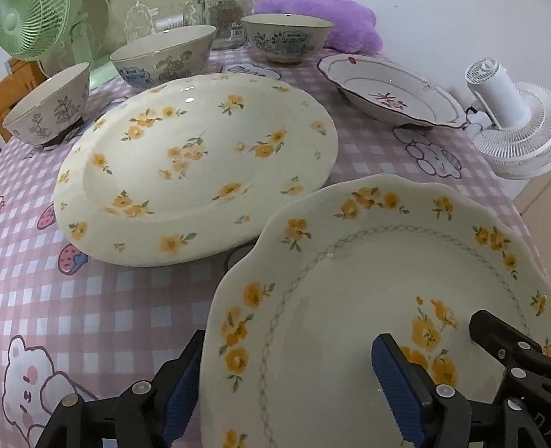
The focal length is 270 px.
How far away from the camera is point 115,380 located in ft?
0.345

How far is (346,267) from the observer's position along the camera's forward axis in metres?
0.132

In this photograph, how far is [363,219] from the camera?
140 mm

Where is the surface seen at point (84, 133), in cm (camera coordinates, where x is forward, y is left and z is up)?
(18.0, 16.5, 8.5)

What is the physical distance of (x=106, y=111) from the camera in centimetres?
26.9

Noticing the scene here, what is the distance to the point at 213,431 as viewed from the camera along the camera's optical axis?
0.223ft

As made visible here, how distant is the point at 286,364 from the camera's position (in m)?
0.105

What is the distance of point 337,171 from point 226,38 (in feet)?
1.151

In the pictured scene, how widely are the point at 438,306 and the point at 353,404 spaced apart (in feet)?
0.243

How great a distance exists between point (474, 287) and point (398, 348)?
87 mm

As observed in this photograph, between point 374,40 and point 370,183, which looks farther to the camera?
point 374,40

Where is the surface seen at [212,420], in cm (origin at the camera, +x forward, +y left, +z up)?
(7.0, 2.3, -6.5)

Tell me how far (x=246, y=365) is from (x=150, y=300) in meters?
0.071

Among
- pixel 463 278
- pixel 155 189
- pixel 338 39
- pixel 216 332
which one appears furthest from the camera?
pixel 338 39

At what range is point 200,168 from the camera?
0.186 m

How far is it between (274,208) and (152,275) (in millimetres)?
81

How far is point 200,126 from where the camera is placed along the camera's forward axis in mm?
215

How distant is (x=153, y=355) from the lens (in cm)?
11.5

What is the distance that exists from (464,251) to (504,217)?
0.107 metres

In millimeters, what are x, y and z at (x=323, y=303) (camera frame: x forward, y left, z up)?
(123, -23, -38)

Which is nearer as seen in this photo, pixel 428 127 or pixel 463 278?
pixel 463 278

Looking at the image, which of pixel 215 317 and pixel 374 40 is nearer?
pixel 215 317

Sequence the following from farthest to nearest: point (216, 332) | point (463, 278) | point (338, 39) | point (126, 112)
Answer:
point (338, 39), point (126, 112), point (463, 278), point (216, 332)
